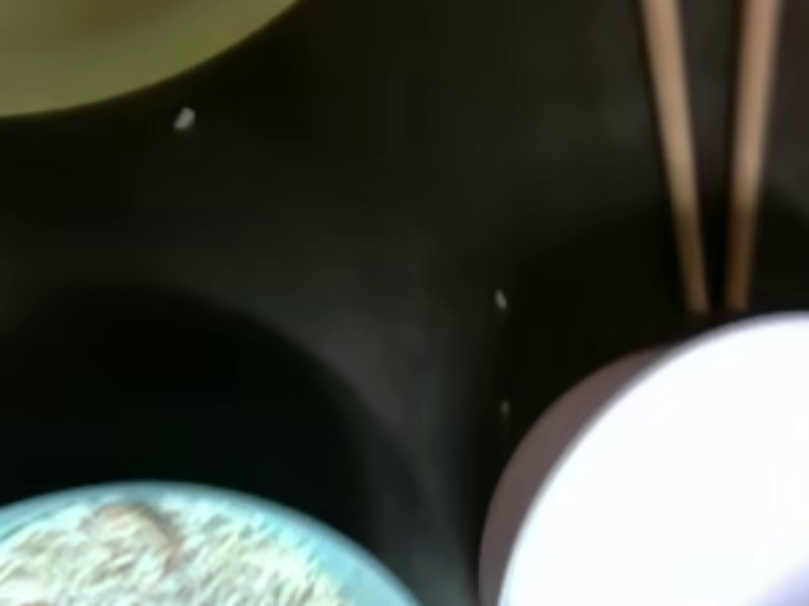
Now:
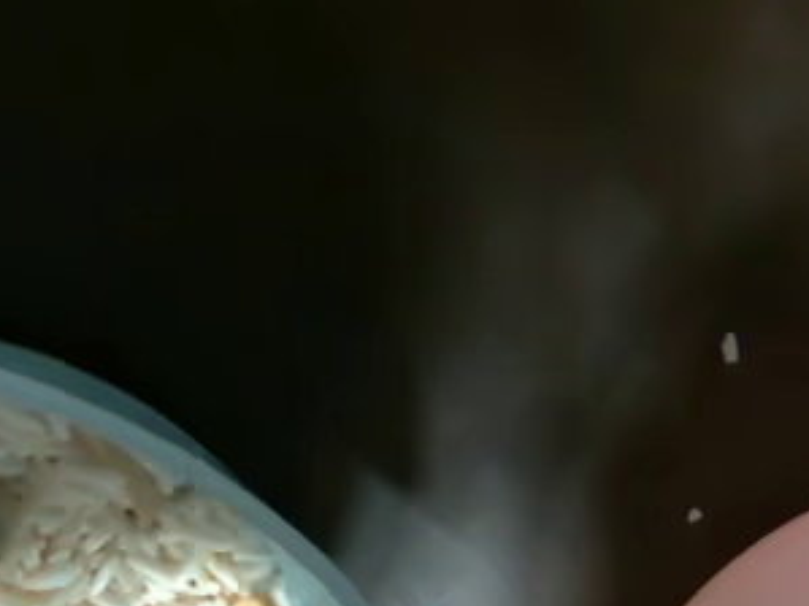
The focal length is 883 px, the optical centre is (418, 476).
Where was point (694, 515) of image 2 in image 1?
[504, 407]
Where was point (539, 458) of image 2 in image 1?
[401, 381]
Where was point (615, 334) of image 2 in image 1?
[429, 300]
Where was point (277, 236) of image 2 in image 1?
[228, 270]
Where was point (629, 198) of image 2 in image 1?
[419, 222]
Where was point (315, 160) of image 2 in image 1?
[242, 226]
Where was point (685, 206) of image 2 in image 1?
[453, 222]
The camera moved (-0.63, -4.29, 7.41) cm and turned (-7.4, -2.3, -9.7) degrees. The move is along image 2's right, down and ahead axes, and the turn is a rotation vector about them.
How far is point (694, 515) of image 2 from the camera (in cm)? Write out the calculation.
In image 1: (504, 407)
Lens distortion: small
Corrected for the turn = (504, 407) rotated by (7.4, 2.3, 9.7) degrees = (562, 309)
Disparity in y = 309 − 515 = -206 px
Pixels from centre = 309 − 476 = -167 px
Depth = (focal length × move down − pixels from centre × move ahead) ÷ disparity = (883 × (-4.29) − (-167) × 7.41) ÷ (-206) = (-3788.07 − (-1237.47)) ÷ (-206) = -2550.6 ÷ (-206) = 12.4 cm
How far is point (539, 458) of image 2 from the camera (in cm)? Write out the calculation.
In image 1: (401, 381)
Lens distortion: small
Corrected for the turn = (401, 381) rotated by (7.4, 2.3, 9.7) degrees = (463, 265)
Disparity in y = 265 − 458 = -193 px
Pixels from centre = 265 − 476 = -211 px
Depth = (focal length × move down − pixels from centre × move ahead) ÷ disparity = (883 × (-4.29) − (-211) × 7.41) ÷ (-193) = (-3788.07 − (-1563.51)) ÷ (-193) = -2224.56 ÷ (-193) = 11.5 cm
